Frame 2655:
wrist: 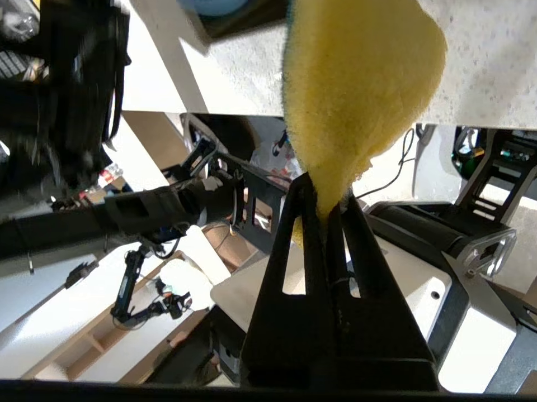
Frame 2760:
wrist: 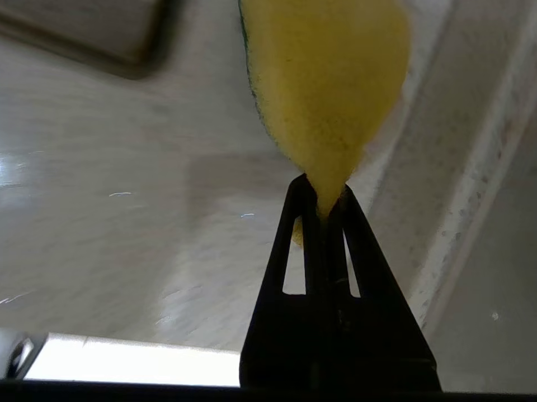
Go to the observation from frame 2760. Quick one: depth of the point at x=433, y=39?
15.2 cm
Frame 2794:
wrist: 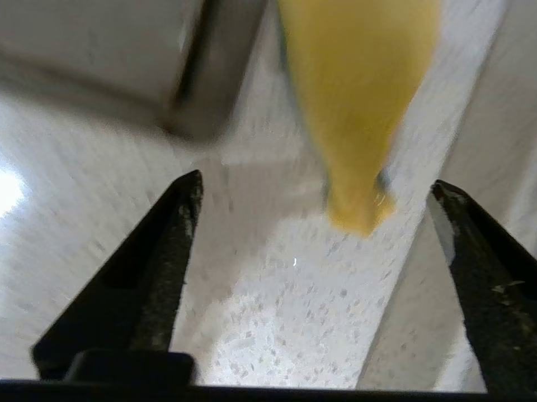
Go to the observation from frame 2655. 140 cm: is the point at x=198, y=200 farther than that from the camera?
No
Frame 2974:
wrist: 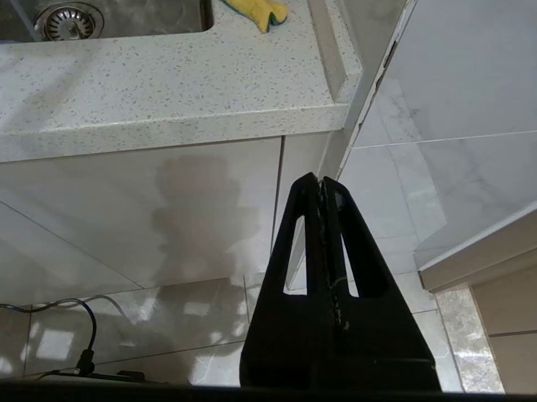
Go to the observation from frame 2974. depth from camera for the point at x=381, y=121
30.2 cm
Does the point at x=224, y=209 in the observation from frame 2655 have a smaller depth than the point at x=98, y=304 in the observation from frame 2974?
Yes
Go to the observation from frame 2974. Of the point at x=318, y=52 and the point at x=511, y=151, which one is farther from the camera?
The point at x=511, y=151
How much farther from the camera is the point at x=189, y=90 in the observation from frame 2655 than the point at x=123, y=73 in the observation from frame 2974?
23.9 cm
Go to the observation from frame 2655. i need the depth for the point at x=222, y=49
42.6 cm
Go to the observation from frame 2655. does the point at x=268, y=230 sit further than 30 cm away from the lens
Yes
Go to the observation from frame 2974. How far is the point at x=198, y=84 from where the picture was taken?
31.1 cm
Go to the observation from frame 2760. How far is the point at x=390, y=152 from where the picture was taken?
16.4 cm
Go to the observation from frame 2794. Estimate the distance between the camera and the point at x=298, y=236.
15.9 cm
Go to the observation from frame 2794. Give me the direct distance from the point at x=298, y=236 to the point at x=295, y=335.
4.7 cm
